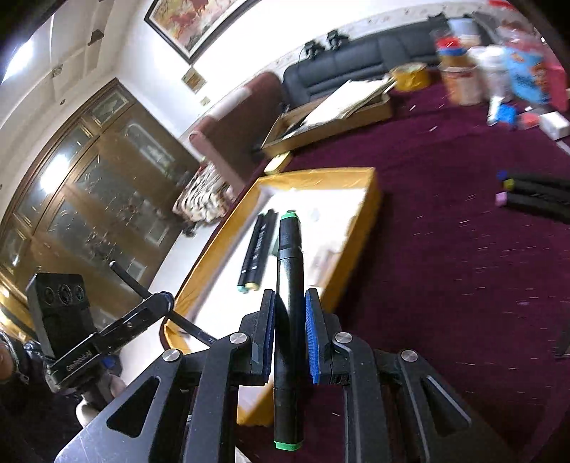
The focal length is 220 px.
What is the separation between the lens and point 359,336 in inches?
7.31

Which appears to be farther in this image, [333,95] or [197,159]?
[197,159]

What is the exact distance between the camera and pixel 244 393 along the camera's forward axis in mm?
204

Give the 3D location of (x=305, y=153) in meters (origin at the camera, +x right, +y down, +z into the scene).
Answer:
(0.041, -0.190, 0.448)

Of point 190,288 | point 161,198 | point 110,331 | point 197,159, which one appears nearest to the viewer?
point 110,331

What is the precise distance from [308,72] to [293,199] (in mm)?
1466

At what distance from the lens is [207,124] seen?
119.7 cm

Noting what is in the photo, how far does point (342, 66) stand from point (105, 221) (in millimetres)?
3162

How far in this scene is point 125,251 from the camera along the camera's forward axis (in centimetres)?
244.8

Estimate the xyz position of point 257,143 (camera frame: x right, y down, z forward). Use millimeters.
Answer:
(-207, -691, 1432)

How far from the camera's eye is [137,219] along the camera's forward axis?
101.19 inches

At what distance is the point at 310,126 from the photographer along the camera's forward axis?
1.350 feet

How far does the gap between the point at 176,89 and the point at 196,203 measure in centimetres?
166.8

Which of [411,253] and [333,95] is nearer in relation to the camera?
[411,253]

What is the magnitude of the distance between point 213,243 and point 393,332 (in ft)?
0.978

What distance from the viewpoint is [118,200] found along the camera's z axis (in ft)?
7.663

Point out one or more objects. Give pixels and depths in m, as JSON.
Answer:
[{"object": "flat cardboard box", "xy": [350, 123], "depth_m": 0.378}, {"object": "maroon cloth", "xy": [445, 267], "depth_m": 0.170}]

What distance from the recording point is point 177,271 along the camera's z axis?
230.4 centimetres
